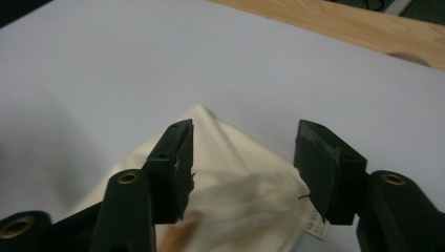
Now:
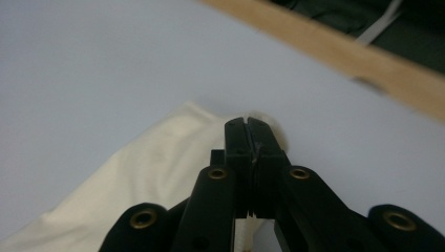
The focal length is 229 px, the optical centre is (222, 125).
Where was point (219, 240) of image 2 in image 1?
on the gripper
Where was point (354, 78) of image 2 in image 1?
[387, 54]
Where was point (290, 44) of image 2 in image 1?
[305, 27]
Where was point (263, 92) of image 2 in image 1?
[281, 82]
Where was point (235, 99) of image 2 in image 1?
[249, 93]
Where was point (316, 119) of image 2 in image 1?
[346, 105]
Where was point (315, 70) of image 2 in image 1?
[338, 51]
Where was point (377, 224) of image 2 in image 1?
on the gripper
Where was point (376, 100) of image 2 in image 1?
[418, 76]
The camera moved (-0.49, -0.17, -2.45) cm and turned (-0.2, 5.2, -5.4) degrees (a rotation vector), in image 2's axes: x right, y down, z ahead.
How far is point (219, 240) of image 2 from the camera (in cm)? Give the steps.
Same point in image 1: it moves with the camera, so can't triangulate
Depth ≈ 5.0 cm
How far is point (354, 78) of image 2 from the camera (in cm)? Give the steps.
Same point in image 1: (387, 54)
Lens distortion: small
With the camera's turn undone = (387, 54) rotated by (0.2, -5.2, 5.4) degrees = (363, 71)
Disparity in x = 363 − 354 = 9 px, too small to triangulate
Depth ≈ 28.6 cm
